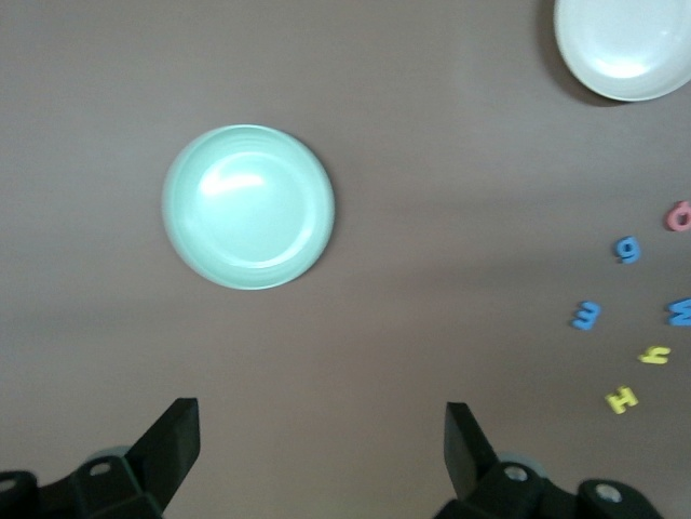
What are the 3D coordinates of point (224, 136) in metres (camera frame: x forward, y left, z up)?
(0.499, 0.149, 0.152)

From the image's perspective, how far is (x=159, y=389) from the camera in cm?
57.7

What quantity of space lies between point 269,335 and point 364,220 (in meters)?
0.20

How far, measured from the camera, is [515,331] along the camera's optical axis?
1.887 ft

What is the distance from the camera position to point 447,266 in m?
0.55

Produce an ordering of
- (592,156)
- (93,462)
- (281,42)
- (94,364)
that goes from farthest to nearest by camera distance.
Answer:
(94,364), (592,156), (281,42), (93,462)

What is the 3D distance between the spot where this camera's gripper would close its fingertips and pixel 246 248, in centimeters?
40.1

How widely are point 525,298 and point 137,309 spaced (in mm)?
521

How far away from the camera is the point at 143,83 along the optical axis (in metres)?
0.50

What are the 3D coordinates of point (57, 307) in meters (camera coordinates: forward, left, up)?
(0.550, 0.386, -0.058)

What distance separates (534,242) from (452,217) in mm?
116

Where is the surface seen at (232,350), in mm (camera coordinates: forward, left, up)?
(569, 158, -118)

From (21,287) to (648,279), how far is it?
2.755 feet

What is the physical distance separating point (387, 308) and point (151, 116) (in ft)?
1.25

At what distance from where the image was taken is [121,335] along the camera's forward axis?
56.0 cm

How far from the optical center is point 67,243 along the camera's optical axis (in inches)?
21.03

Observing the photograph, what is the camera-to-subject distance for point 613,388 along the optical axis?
0.60 m

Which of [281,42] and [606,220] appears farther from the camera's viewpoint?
[606,220]

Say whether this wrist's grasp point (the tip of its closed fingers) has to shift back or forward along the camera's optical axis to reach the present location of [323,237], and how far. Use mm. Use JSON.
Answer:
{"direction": "forward", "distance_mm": 354}

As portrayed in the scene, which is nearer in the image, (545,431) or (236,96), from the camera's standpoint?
(236,96)

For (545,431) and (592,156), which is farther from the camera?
(545,431)

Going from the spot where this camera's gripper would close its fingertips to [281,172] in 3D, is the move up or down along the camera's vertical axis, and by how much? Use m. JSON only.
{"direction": "up", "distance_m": 0.176}

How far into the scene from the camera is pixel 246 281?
0.53 m

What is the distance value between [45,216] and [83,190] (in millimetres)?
61

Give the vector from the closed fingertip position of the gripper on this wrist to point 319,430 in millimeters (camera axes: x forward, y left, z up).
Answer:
(431, 32, -175)

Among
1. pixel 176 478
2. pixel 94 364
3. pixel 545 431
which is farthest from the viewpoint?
pixel 545 431

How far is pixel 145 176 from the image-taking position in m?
0.52
